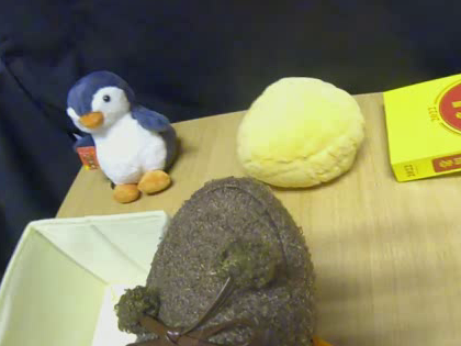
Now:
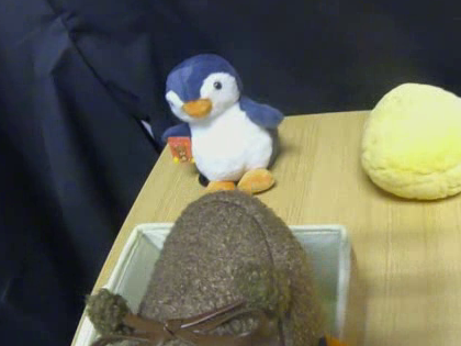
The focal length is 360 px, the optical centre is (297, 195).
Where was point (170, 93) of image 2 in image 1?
[69, 109]
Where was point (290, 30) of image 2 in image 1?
[187, 37]
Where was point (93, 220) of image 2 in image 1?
hidden
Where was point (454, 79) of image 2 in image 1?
[344, 69]
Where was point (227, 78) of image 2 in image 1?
[115, 91]
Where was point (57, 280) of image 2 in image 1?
hidden
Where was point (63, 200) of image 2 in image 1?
[7, 212]
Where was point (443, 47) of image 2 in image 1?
[331, 39]
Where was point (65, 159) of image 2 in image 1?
[5, 174]
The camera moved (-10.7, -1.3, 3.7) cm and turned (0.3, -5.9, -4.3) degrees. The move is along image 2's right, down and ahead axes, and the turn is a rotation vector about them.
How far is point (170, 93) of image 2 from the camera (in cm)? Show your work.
Same point in image 1: (69, 109)
Lens distortion: too large to triangulate
Estimated depth ≈ 42.5 cm
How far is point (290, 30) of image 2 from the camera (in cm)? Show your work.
Same point in image 1: (187, 37)
Lens distortion: too large to triangulate
Estimated depth ≈ 58.9 cm
